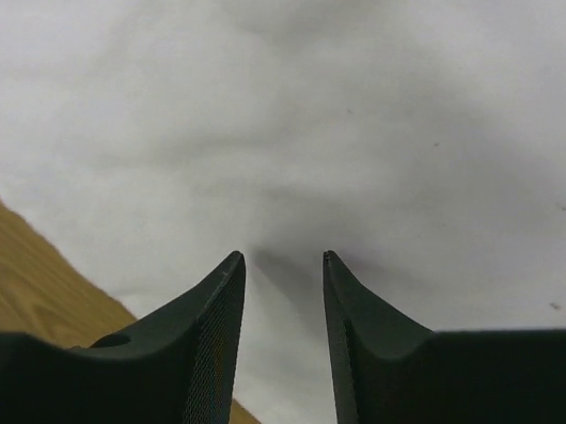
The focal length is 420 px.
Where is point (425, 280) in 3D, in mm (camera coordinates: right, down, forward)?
(51, 25, 149)

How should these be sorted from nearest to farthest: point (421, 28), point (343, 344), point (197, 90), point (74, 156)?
point (343, 344) → point (421, 28) → point (197, 90) → point (74, 156)

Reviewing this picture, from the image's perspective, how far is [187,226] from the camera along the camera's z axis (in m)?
0.16

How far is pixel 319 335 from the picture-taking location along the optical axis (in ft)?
0.55

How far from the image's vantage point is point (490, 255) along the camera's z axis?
14.0 centimetres

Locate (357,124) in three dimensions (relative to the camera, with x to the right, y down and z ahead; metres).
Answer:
(0.024, -0.028, 0.135)

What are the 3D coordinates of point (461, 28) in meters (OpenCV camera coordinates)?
(0.052, -0.053, 0.118)

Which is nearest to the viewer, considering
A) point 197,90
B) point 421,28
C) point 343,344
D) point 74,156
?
point 343,344

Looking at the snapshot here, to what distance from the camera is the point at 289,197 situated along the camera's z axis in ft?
0.49

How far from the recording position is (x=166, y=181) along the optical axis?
159mm

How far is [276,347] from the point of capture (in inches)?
6.90

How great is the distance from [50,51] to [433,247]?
0.499 feet

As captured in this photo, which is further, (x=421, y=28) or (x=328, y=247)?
(x=328, y=247)

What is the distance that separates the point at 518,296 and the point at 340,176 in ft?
0.25

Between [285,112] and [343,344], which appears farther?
[285,112]

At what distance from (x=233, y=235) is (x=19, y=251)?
102mm

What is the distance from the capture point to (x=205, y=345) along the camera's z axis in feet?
0.30

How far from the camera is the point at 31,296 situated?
0.20 meters

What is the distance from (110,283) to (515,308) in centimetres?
16.1

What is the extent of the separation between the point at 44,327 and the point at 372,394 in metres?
0.20

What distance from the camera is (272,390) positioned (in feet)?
0.60

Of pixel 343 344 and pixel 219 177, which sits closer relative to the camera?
pixel 343 344

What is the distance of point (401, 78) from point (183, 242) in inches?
3.97
